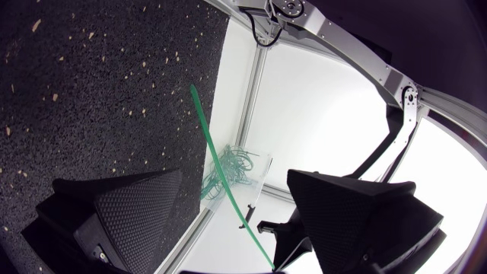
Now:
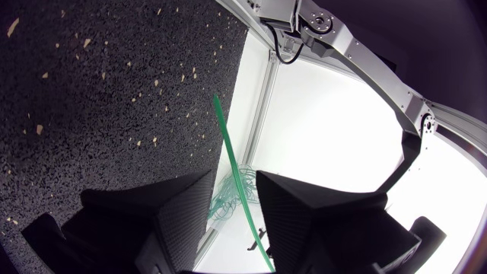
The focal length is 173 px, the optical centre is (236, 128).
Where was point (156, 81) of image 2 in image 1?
[144, 63]
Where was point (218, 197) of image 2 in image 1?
[210, 177]
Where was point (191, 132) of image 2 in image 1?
[176, 107]
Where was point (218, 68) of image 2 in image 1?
[200, 53]
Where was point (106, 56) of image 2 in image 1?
[105, 44]
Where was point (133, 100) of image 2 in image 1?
[126, 77]
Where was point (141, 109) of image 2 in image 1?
[132, 84]
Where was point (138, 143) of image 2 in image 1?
[130, 113]
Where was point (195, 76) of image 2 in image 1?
[178, 59]
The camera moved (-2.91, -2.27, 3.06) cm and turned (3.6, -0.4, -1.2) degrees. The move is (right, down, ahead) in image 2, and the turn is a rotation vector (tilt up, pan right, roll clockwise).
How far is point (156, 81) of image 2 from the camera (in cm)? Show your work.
In image 1: (144, 63)
Lens distortion: too large to triangulate
Depth by eye ≈ 13.7 cm
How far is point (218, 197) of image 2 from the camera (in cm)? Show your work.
In image 1: (210, 177)
Lens distortion: small
Without the rotation = (210, 177) rotated by (-3.6, 0.4, 1.2) degrees = (210, 188)
Disparity in y = 188 − 197 = -9 px, too small to triangulate
Depth by eye ≈ 48.3 cm
